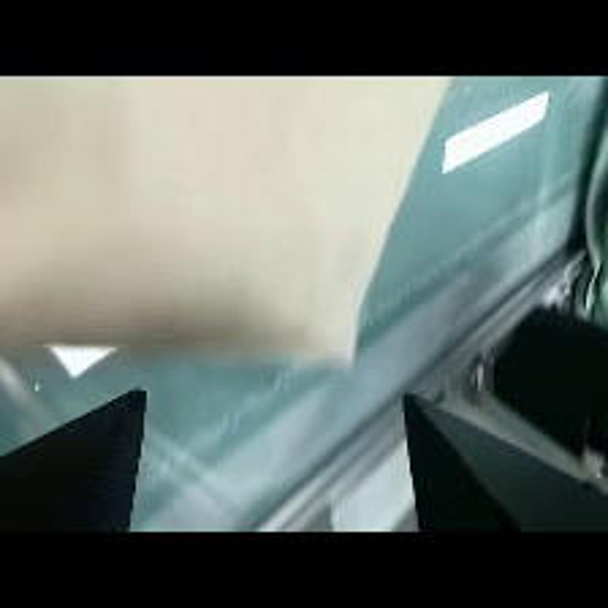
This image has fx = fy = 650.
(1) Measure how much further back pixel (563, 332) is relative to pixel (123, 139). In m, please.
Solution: about 0.258 m
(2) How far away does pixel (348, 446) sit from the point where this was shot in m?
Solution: about 0.392 m
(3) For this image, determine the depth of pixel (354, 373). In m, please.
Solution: about 0.370 m
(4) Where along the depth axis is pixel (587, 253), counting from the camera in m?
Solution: about 0.608 m
